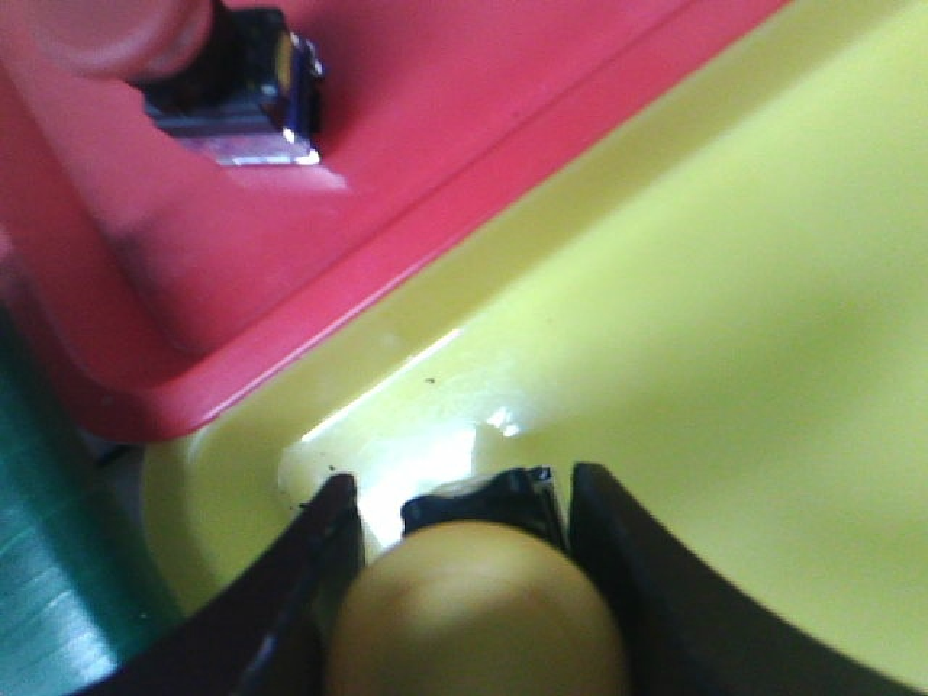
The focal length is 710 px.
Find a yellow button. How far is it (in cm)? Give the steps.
Pixel: (479, 616)
Endpoints: (342, 608), (608, 608)
Size in pixels = 608 - 342 = 266 px
True size: about 3.2 cm
Depth = focal length * true size / size in pixels = 710 * 3.2 / 266 = 8.5 cm
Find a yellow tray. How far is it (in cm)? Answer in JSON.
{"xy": [725, 361], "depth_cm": 19.2}
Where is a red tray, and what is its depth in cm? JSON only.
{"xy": [435, 161], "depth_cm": 20.8}
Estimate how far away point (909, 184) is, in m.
0.187
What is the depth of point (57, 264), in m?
0.202
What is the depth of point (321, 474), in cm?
20.6
